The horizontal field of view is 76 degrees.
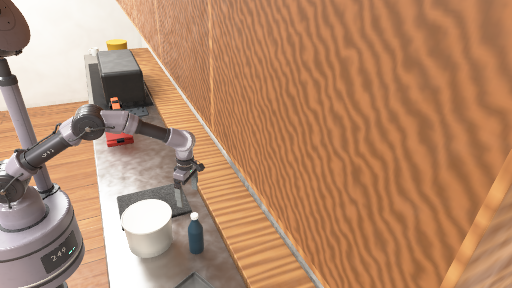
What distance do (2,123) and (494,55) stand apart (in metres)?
5.487

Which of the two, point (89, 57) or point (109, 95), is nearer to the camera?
point (109, 95)

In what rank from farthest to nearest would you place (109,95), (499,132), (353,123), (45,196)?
(109,95), (45,196), (353,123), (499,132)

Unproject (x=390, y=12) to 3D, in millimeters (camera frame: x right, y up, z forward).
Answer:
(170, 166, 415)

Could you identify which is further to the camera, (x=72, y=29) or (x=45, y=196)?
(x=72, y=29)

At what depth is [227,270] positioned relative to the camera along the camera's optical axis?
1476 millimetres

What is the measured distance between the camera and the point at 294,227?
30.41 inches

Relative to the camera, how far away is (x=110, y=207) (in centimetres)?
179.2

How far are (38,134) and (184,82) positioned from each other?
3.656 meters

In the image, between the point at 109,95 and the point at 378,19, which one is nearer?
the point at 378,19

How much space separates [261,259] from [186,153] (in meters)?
0.637

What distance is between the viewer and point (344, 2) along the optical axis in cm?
48.5

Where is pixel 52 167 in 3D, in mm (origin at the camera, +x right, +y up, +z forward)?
(-2242, -259, 3618)

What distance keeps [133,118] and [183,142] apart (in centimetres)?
19.1

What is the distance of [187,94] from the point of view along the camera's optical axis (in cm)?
150.2

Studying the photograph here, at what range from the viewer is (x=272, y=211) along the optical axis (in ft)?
2.861

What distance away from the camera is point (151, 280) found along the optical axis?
1415mm

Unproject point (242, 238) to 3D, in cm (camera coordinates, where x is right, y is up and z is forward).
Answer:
(-6.6, -46.5, 161.6)

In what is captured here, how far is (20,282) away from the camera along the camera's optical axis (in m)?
1.148

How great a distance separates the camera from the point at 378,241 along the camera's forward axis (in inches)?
20.33

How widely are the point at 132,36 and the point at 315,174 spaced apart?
508.3 centimetres

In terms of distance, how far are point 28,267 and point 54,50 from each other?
14.562 feet

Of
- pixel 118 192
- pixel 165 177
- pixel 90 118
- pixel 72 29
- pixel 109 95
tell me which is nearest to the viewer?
pixel 90 118
